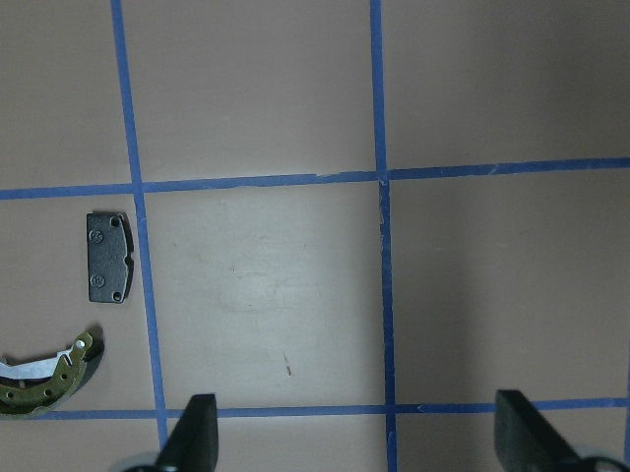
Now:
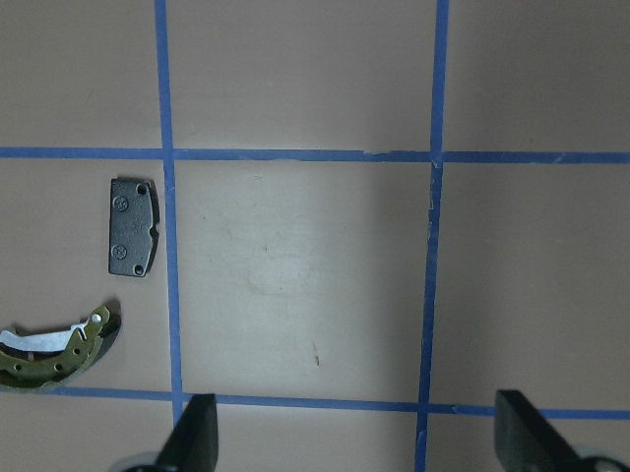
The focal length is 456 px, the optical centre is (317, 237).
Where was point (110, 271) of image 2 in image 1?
[91, 300]
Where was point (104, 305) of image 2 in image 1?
[87, 331]
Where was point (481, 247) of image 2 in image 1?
[431, 255]
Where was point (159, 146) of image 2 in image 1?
[129, 181]
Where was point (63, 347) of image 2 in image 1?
[51, 373]
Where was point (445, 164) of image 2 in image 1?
[391, 181]
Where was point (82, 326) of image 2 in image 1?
[67, 353]
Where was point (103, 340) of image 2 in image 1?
[88, 364]
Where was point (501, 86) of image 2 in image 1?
[435, 107]
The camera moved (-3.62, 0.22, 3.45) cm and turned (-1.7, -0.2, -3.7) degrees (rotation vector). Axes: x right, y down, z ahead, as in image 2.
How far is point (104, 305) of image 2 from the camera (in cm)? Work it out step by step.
In image 1: (87, 331)
Lens distortion: small
Corrected for the turn = (87, 331) rotated by (1.7, 0.2, 3.7) degrees = (85, 302)
Disparity in x = 85 - 104 = -19 px
Pixels from centre = 85 - 317 = -232 px
Depth = (focal length · move right - pixels from centre · move ahead) / disparity = (456 · (-3.62) - (-232) · 3.45) / (-19) = (-1650.72 - (-800.4)) / (-19) = -850.32 / (-19) = 44.8 cm
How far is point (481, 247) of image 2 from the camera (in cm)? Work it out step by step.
In image 1: (431, 255)
Lens distortion: small
Corrected for the turn = (431, 255) rotated by (1.7, 0.2, 3.7) degrees = (432, 249)
Disparity in x = 432 - 481 = -49 px
Pixels from centre = 432 - 317 = 115 px
Depth = (focal length · move right - pixels from centre · move ahead) / disparity = (456 · (-3.62) - 115 · 3.45) / (-49) = (-1650.72 - 396.75) / (-49) = -2047.47 / (-49) = 41.8 cm
